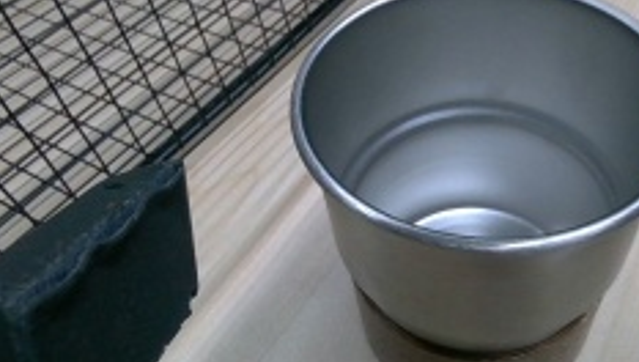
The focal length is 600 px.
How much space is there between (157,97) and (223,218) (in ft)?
0.239

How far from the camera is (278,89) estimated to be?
0.248 metres

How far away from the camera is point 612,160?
13.8 cm

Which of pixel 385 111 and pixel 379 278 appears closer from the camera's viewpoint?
pixel 379 278

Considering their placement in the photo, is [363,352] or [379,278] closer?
[379,278]

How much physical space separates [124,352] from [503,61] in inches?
4.51

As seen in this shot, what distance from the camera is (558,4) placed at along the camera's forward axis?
133 mm

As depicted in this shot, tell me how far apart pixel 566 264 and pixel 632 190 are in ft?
0.154

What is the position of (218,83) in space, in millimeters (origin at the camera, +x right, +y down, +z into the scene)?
(-40, -40, 251)

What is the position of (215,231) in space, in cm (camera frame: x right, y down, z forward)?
(-3.3, 1.6, 20.6)

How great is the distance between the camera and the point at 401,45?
14.7 cm

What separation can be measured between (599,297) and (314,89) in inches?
2.88

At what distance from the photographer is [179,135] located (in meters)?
0.229

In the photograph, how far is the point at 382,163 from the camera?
167 millimetres

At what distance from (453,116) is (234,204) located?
3.37 inches

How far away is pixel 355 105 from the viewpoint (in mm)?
147

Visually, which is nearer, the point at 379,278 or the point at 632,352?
the point at 379,278

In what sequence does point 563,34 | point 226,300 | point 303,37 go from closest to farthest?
point 563,34 → point 226,300 → point 303,37

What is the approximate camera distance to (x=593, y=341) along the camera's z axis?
0.520 feet

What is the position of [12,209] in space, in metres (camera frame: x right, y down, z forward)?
(-0.103, 0.009, 0.223)

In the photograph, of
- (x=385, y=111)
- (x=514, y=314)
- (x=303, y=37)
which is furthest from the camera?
(x=303, y=37)

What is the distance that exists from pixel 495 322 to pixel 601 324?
69 millimetres

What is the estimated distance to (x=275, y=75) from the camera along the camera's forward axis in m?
0.255
